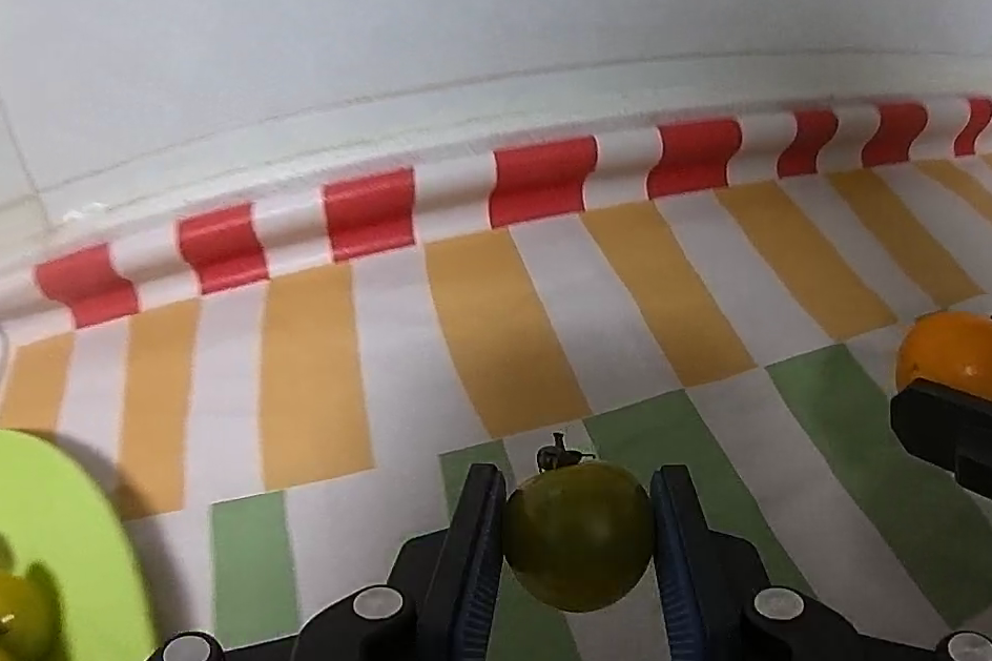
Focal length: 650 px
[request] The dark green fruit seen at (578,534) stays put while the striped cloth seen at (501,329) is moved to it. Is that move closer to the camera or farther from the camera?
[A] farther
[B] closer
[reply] [B] closer
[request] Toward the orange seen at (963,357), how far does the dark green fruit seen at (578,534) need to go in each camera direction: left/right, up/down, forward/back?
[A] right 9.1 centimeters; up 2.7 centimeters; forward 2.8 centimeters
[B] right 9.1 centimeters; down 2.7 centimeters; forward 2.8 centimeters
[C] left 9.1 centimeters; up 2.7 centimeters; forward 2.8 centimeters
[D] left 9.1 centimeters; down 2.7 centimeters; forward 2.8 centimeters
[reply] [A] right 9.1 centimeters; up 2.7 centimeters; forward 2.8 centimeters
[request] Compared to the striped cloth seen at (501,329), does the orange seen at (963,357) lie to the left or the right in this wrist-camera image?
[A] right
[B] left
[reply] [A] right
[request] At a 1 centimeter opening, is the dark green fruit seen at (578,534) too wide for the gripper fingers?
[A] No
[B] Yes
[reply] [B] Yes
